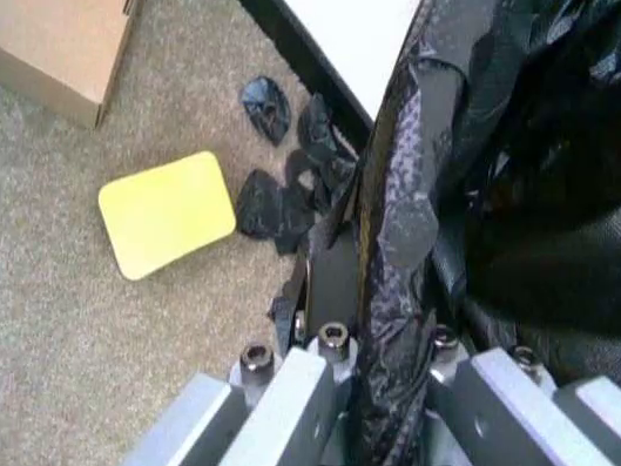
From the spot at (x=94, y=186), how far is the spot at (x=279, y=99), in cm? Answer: 21.6 cm.
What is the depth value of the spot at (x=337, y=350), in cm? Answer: 9.5 cm.
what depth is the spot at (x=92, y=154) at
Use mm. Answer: 357 mm.
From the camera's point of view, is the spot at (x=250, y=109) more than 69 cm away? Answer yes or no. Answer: No.
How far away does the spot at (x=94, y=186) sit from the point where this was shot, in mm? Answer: 355 mm.
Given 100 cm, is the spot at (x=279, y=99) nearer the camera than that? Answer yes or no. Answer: Yes.
